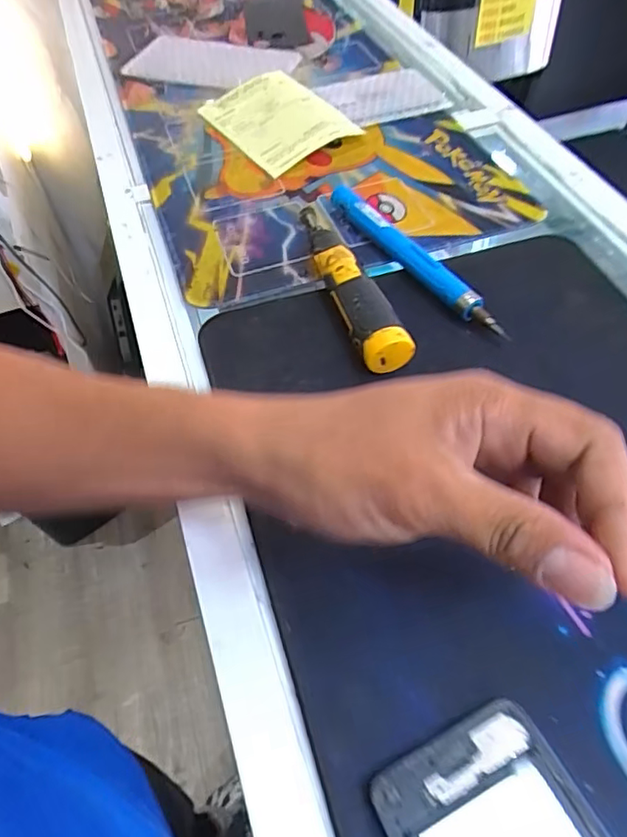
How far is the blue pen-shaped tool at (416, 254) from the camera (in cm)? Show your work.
Edges: (332, 190), (506, 338)
Physical size across the line of sight ≈ 16.8 cm
Apparent size = √((506 - 332)² + (338 - 190)²) = 228 px
Focal length ≈ 580 px
Depth = focal length · physical size / apparent size = 580 · 16.8 / 228 = 42.7 cm
